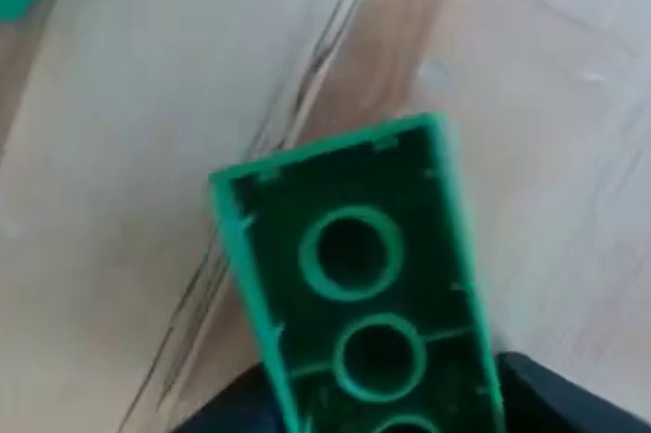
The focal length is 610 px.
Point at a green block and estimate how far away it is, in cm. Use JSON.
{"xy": [337, 210], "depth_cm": 8.1}
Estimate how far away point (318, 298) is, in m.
0.088
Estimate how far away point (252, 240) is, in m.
0.085
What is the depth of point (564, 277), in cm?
10.7
